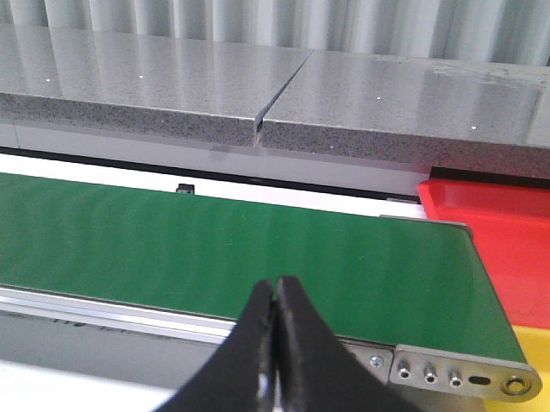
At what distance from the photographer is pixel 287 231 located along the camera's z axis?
350 mm

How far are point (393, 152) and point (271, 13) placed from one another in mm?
662

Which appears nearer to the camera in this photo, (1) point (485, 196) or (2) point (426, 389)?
(2) point (426, 389)

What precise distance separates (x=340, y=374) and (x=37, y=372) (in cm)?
31.1

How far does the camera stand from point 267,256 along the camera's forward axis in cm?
32.0

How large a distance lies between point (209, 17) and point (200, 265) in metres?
0.93

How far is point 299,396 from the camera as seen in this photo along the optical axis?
0.218 ft

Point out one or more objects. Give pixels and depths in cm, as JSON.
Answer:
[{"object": "red tray", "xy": [494, 223], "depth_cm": 51.7}, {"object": "yellow tray", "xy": [535, 344], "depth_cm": 32.1}]

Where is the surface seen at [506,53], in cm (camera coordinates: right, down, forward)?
(54.8, -36.1, 101.0)

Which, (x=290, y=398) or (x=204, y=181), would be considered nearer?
(x=290, y=398)

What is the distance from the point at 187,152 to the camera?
58.3 cm

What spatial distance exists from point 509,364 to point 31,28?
1275mm

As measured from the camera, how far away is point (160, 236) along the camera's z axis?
0.34 metres

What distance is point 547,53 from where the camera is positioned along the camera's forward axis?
0.96 m

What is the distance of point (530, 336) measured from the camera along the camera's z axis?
12.59 inches

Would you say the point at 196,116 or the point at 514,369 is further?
the point at 196,116

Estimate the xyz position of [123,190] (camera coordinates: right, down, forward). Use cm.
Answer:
(-14.2, -1.4, 39.8)

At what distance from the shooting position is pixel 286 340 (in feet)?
0.29
